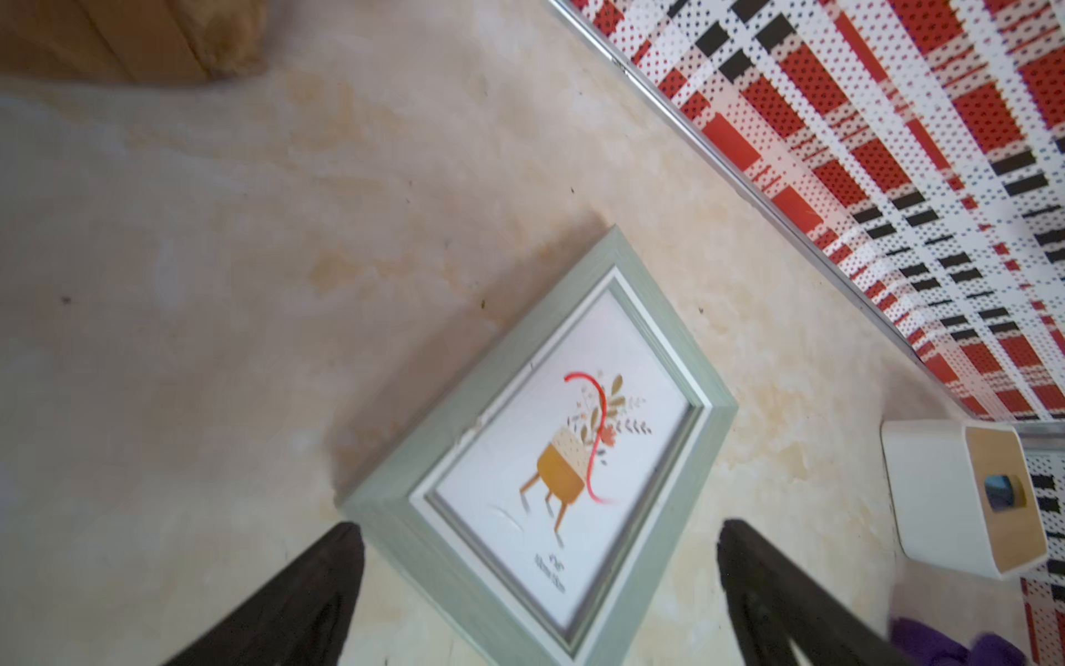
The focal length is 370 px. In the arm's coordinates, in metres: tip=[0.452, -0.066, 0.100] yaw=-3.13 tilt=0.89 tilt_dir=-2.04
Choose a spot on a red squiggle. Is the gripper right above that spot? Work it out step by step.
Red squiggle: pixel (574, 376)
Spot straight below the gripper: (441, 500)
Error right in the image ≈ 0.072 m
Error up in the image ≈ 0.057 m
Image right, in the arm's axes = (cos(yaw), sin(yaw)) = (cos(-3.13), sin(-3.13)) = (-1.000, -0.012)
Image up, in the arm's axes = (-sin(yaw), cos(yaw)) = (0.012, -1.000)
Move = error right × image right + error up × image up = 0.072 × (-1.000, -0.012) + 0.057 × (0.012, -1.000) = (-0.071, -0.058) m
Goal = tip + move = (0.452, -0.066) + (-0.071, -0.058) = (0.381, -0.124) m
Distance to move = √((-0.071)² + (-0.058)²) = 0.092 m
Lined up (within 0.02 m)? 0.092 ≥ 0.02, so no
